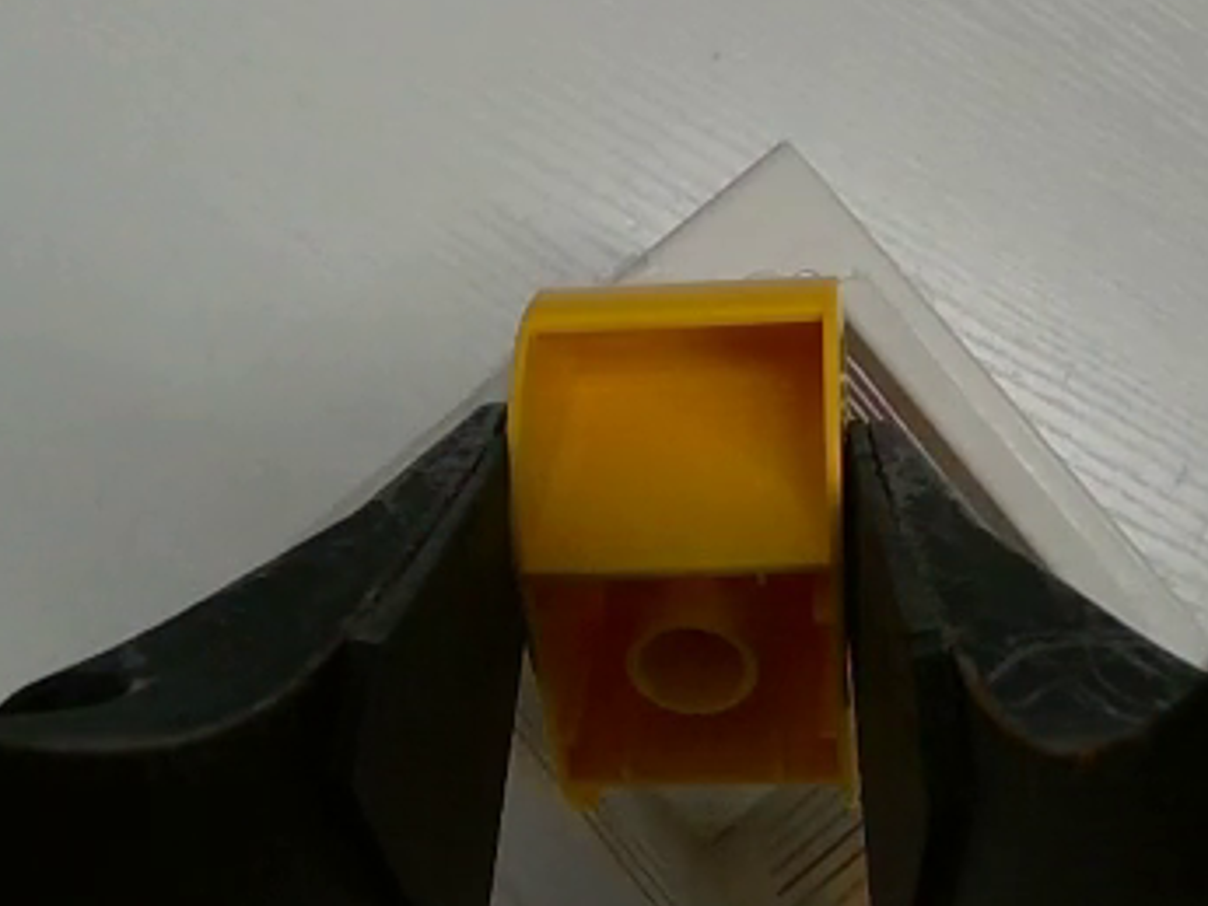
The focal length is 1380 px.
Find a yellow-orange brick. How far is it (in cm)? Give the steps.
Position in the image: (670, 442)
Endpoints: (672, 287), (687, 784)
Span in pixels = √((687 - 672)² + (784 - 287)²) = 497 px
True span ≈ 5.4 cm
Distance from the camera = focal length × true span / span in pixels = 1380 × 5.4 / 497 = 15.0 cm
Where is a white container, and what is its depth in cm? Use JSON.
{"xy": [786, 218], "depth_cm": 19.9}
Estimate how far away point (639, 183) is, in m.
0.329
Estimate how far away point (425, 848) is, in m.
0.095
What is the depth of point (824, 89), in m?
0.336
